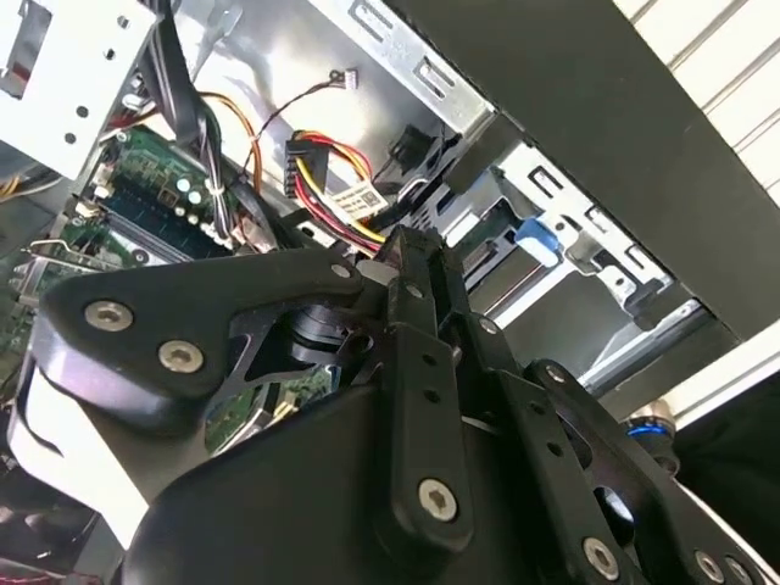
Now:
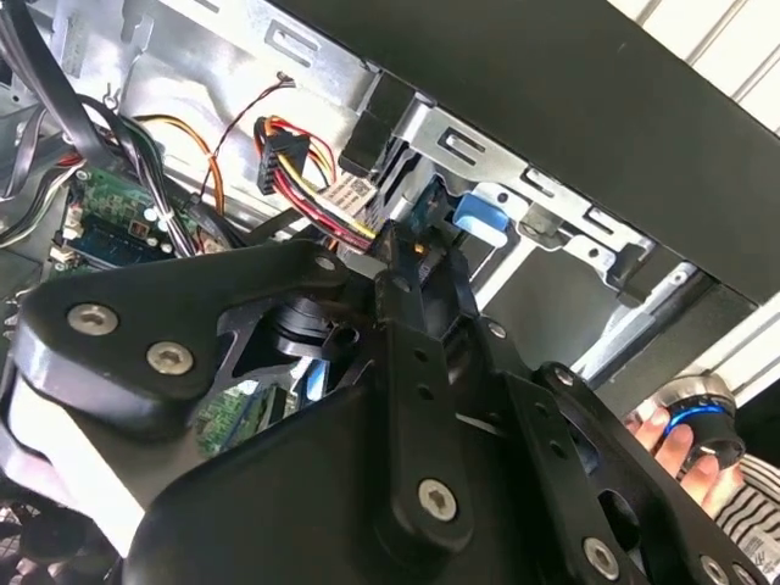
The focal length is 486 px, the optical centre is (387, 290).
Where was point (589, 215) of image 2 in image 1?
[629, 251]
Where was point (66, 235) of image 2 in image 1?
[97, 193]
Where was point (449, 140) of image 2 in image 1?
[536, 176]
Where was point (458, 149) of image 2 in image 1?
[542, 184]
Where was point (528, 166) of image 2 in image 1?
[593, 206]
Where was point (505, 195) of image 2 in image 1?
[562, 225]
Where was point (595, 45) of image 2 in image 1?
[669, 123]
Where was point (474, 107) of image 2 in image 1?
[567, 154]
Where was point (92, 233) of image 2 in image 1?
[121, 194]
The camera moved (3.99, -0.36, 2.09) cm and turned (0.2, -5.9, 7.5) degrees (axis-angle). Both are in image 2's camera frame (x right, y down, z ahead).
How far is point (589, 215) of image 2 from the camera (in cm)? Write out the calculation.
In image 1: (629, 251)
Lens distortion: small
Without the rotation = (629, 251) rotated by (-0.2, 5.9, -7.5) degrees = (687, 214)
Parallax in x = 687 - 589 = 98 px
Pixels from centre = 687 - 387 = 300 px
Depth = (focal length × move right - pixels from centre × move ahead) / parallax = (486 × 3.99 - 300 × 2.09) / 98 = (1939.14 - 627) / 98 = 1312.14 / 98 = 13.4 cm
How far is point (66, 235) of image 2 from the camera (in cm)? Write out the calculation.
In image 1: (97, 193)
Lens distortion: small
Without the rotation = (97, 193) rotated by (-0.2, 5.9, -7.5) degrees = (152, 233)
Parallax in x = 152 - 66 = 86 px
Pixels from centre = 152 - 387 = -235 px
Depth = (focal length × move right - pixels from centre × move ahead) / parallax = (486 × 3.99 - (-235) × 2.09) / 86 = (1939.14 - (-491.15)) / 86 = 2430.29 / 86 = 28.3 cm
